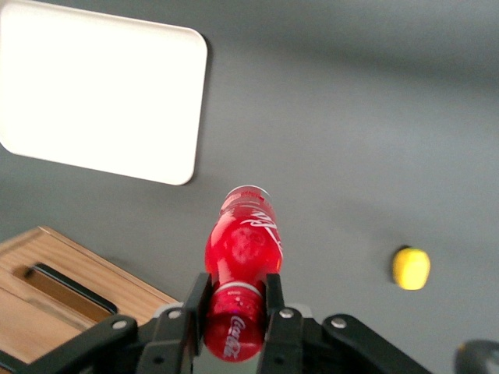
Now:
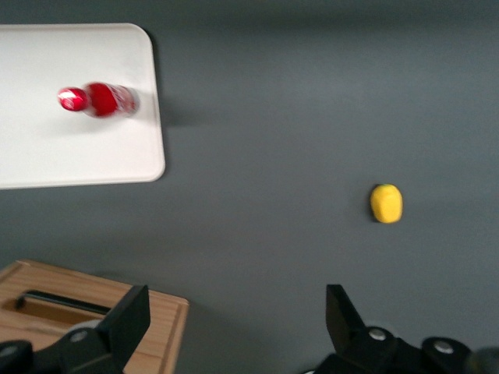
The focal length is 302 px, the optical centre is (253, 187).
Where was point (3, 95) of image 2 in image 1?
[61, 73]
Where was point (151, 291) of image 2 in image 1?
[152, 288]
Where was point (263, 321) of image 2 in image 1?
hidden
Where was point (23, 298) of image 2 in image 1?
[33, 269]
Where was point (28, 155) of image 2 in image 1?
[70, 133]
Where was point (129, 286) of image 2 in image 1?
[133, 277]
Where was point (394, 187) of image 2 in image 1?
[424, 254]
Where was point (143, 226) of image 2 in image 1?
[159, 225]
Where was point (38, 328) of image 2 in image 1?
[38, 302]
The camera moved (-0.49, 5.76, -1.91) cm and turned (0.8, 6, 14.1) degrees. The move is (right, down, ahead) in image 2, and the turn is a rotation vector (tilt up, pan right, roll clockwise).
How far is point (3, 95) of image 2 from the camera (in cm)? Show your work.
Same point in image 1: (61, 73)
Lens distortion: small
With the camera's turn undone = (61, 73) rotated by (-0.8, -6, -14.1) degrees = (-10, 127)
Parallax in y = 127 − 95 = 32 px
Pixels from centre = 127 − 187 = -60 px
Depth = (focal length × move down − pixels from centre × move ahead) ÷ parallax = (302 × 5.76 − (-60) × (-1.91)) ÷ 32 = (1739.52 − 114.6) ÷ 32 = 1624.92 ÷ 32 = 50.8 cm
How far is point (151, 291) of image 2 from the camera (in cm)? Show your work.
Same point in image 1: (152, 288)
Lens distortion: small
With the camera's turn undone = (152, 288) rotated by (-0.8, -6, -14.1) degrees = (145, 323)
Parallax in y = 323 − 291 = 32 px
Pixels from centre = 323 − 187 = 136 px
Depth = (focal length × move down − pixels from centre × move ahead) ÷ parallax = (302 × 5.76 − 136 × (-1.91)) ÷ 32 = (1739.52 − (-259.76)) ÷ 32 = 1999.28 ÷ 32 = 62.5 cm
